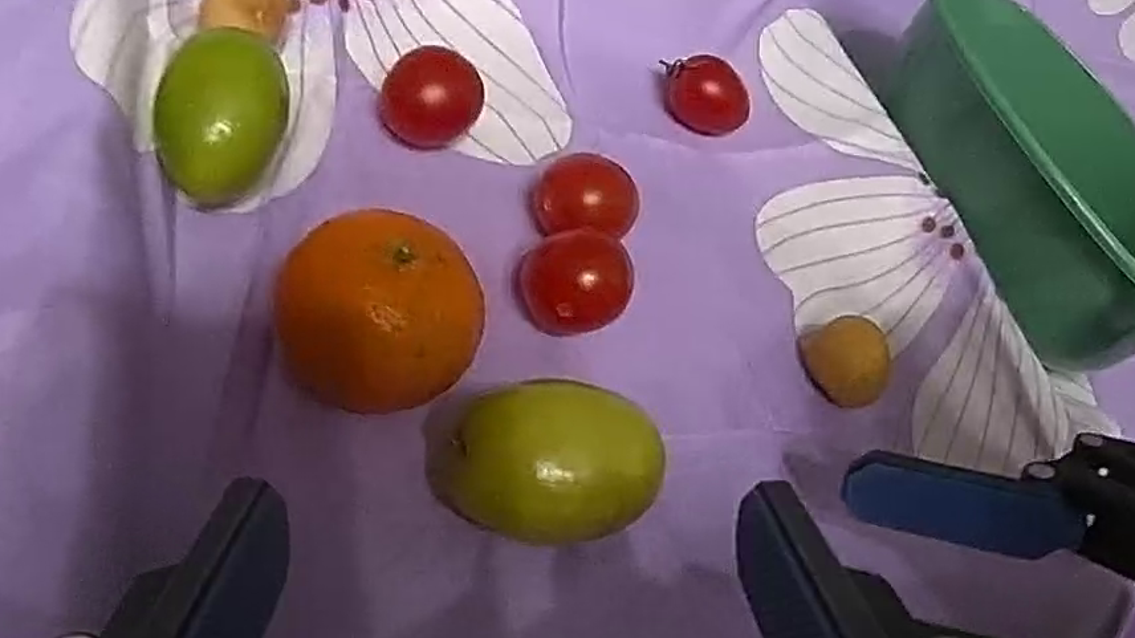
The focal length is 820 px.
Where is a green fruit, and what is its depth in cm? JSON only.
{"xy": [545, 463], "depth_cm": 15.1}
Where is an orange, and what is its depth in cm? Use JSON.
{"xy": [375, 296], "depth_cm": 15.2}
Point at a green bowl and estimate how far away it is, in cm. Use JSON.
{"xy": [1083, 230], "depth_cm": 23.7}
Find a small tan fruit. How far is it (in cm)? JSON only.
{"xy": [847, 356], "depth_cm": 22.6}
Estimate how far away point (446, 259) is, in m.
0.163
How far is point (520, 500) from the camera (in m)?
0.150
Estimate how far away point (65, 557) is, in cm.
10.5
